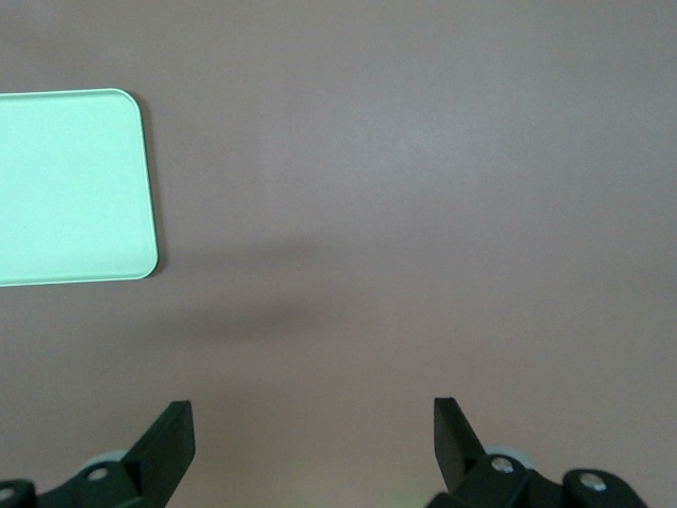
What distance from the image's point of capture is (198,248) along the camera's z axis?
59.6 cm

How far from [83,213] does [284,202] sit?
0.951 feet

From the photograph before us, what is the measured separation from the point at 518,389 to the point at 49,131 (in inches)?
30.90

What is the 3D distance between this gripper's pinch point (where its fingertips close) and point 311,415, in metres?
0.513

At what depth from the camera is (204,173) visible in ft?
1.897

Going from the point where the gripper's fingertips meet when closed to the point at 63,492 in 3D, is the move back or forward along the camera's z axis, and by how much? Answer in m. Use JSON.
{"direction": "back", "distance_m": 0.062}

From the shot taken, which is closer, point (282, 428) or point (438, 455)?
point (438, 455)

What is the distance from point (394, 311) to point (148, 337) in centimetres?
37.3

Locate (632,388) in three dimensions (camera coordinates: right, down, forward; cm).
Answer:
(45.4, 20.8, 63.2)

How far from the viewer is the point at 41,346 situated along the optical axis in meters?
0.619

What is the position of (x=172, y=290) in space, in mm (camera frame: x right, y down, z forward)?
(-250, 52, 606)

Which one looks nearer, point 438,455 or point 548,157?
point 438,455

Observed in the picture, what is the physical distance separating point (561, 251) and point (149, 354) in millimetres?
635

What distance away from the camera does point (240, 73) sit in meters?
0.556

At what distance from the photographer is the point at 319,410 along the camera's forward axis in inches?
25.08

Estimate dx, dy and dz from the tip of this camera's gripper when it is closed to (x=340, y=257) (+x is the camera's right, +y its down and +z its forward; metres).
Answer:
(0.009, -0.057, 0.434)

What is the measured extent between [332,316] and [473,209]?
0.847ft

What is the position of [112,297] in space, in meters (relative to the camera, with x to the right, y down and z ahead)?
(-0.341, 0.063, 0.608)

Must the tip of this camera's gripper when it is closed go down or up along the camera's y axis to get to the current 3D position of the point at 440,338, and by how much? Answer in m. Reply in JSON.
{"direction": "down", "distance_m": 0.065}

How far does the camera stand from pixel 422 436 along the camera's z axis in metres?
0.645

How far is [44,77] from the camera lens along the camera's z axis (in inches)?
21.90

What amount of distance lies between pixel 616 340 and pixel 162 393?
2.306ft

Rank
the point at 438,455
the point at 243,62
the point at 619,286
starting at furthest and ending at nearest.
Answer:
the point at 619,286 > the point at 243,62 > the point at 438,455

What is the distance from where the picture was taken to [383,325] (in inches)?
24.20

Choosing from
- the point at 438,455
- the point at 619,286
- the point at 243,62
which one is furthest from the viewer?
the point at 619,286

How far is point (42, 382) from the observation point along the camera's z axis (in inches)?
24.74

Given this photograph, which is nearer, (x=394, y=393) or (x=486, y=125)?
(x=486, y=125)
